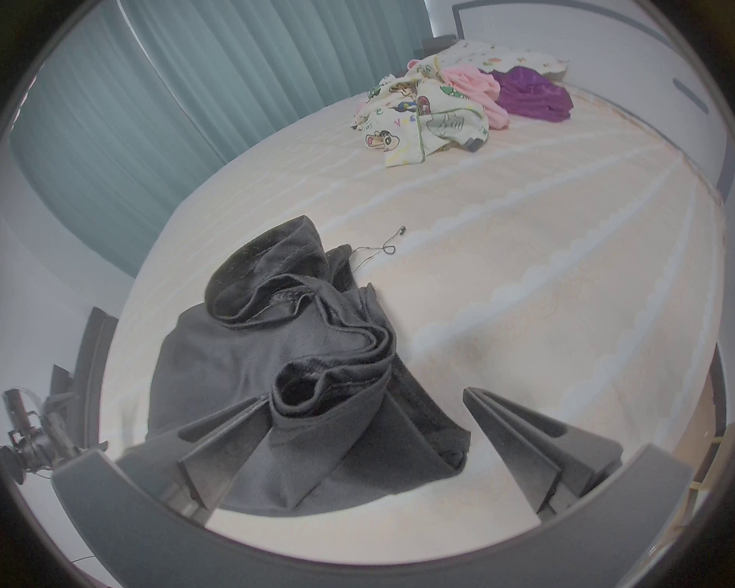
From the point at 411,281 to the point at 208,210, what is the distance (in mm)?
595

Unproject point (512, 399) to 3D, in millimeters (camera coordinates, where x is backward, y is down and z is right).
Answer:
(-87, 57, 79)

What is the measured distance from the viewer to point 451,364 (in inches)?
4.25

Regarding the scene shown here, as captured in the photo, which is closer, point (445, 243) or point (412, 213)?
point (445, 243)

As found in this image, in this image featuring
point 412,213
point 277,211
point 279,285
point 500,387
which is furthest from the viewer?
point 277,211

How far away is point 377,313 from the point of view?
0.412 feet

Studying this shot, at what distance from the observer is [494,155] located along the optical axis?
0.193m

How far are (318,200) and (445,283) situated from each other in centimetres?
19.7

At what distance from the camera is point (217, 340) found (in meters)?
0.142

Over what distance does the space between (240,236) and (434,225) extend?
0.274m

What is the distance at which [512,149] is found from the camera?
19.1 centimetres

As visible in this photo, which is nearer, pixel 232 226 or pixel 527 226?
pixel 527 226

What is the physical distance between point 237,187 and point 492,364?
61.9cm

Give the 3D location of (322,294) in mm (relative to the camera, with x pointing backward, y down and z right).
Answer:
(-115, 0, -26)

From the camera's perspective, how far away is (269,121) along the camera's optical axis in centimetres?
98.9

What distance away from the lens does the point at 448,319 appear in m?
0.121

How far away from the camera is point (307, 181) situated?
28.4 centimetres

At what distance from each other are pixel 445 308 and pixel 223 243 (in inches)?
13.45

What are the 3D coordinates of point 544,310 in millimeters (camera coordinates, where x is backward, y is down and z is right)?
(-102, 10, 114)

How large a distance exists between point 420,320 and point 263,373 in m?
0.110

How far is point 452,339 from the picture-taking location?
114 millimetres

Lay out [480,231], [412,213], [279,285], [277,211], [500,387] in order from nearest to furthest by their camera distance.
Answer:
[500,387] → [279,285] → [480,231] → [412,213] → [277,211]

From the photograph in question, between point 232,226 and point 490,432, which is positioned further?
point 232,226
